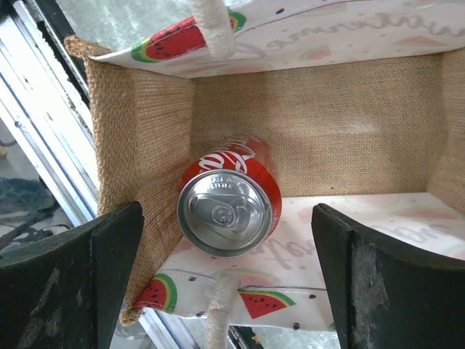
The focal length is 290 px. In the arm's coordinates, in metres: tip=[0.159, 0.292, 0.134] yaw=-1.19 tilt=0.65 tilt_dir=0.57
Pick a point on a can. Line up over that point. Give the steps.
Can: at (229, 203)
Spot straight below the gripper: (234, 199)
Gap right in the picture ≈ -0.003 m
Gap up in the picture ≈ -0.002 m
Picture right, in the arm's axes = (cos(yaw), sin(yaw)) = (cos(-1.19), sin(-1.19)) = (0.372, -0.928)
Picture up, in the arm's axes = (-sin(yaw), cos(yaw)) = (0.928, 0.372)
Move = gap right · picture right + gap up · picture up = -0.003 · (0.372, -0.928) + (-0.002) · (0.928, 0.372) = (-0.003, 0.002) m
New position = tip + move = (0.159, 0.292) + (-0.003, 0.002) = (0.156, 0.294) m
Length of the move = √((-0.003)² + 0.002²) = 0.004 m
Lined up before moving (within 0.02 m)? 0.004 < 0.02, so yes
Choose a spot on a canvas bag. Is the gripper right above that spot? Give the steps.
Canvas bag: at (372, 126)
Spot straight below the gripper: (234, 199)
Gap right in the picture ≈ 0.102 m
Gap up in the picture ≈ 0.031 m
Picture right, in the arm's axes = (cos(yaw), sin(yaw)) = (cos(-1.19), sin(-1.19)) = (0.372, -0.928)
Picture up, in the arm's axes = (-sin(yaw), cos(yaw)) = (0.928, 0.372)
Move = gap right · picture right + gap up · picture up = 0.102 · (0.372, -0.928) + 0.031 · (0.928, 0.372) = (0.067, -0.083) m
New position = tip + move = (0.159, 0.292) + (0.067, -0.083) = (0.226, 0.209) m
Length of the move = √(0.067² + (-0.083)²) = 0.107 m
Lined up (within 0.02 m)? 0.107 ≥ 0.02, so no
